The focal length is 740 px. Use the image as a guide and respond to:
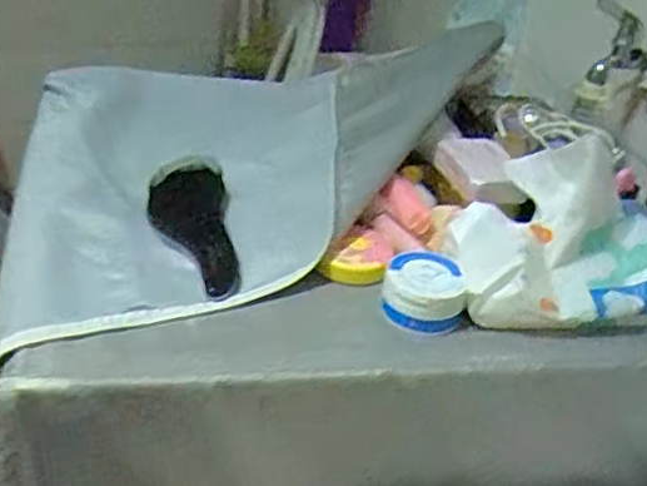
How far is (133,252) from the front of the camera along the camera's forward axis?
62.5 centimetres

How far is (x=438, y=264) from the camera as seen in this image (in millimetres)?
604

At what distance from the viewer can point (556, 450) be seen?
628 mm

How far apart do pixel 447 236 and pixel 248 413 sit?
0.786 ft

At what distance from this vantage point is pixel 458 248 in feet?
2.07

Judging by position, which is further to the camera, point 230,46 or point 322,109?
point 230,46

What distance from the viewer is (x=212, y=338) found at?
570 millimetres

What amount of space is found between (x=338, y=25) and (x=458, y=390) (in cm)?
132.6

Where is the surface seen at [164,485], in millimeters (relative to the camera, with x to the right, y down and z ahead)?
(-126, 191, 589)

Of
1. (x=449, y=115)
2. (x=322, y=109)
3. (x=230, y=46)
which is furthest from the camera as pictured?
(x=230, y=46)

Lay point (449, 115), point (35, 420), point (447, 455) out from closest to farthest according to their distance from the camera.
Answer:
point (35, 420) → point (447, 455) → point (449, 115)

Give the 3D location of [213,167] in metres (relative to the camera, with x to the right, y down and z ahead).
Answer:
(-0.106, -0.073, 0.714)

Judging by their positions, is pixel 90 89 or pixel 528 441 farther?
pixel 90 89

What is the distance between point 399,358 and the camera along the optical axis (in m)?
0.56

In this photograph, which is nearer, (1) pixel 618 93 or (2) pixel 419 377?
(2) pixel 419 377

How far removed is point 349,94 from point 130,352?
460 mm

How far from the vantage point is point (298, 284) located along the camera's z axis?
24.39 inches

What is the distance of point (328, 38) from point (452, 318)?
127.1 cm

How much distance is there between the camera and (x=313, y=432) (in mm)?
580

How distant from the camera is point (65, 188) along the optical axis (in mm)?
701

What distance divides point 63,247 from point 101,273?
5.2 centimetres

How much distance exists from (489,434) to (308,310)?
0.18 metres

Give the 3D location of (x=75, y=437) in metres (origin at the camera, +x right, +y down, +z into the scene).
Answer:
(-0.178, 0.140, 0.538)
